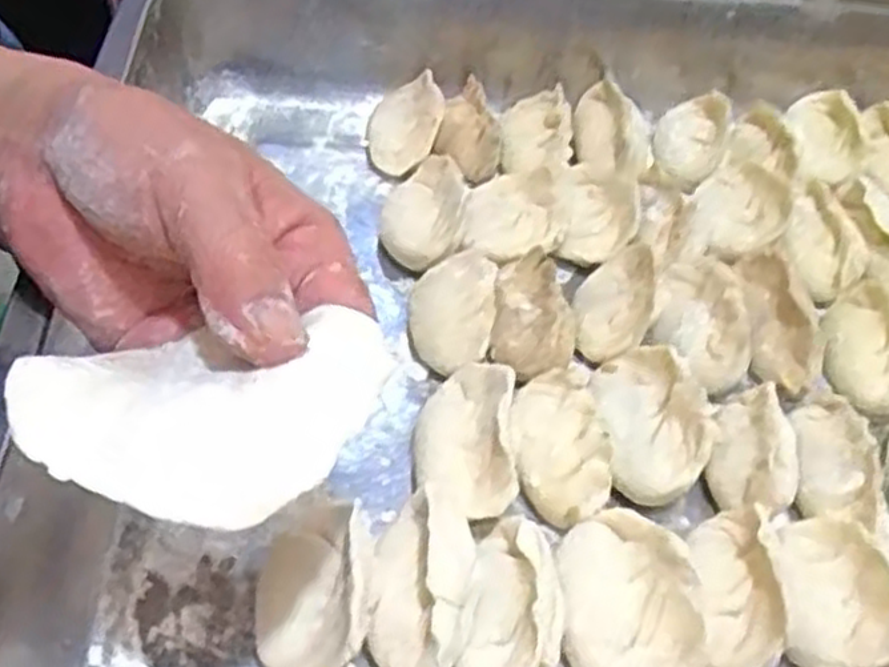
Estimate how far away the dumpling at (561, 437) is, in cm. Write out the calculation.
Edge pixels: (541, 374), (578, 522)
Physical span ≈ 5.2 cm
Apparent span = √((578 − 541)² + (522 − 374)²) = 153 px
Focal length ≈ 950 px
Depth = focal length × physical span ÷ apparent span = 950 × 5.2 ÷ 153 = 32.3 cm
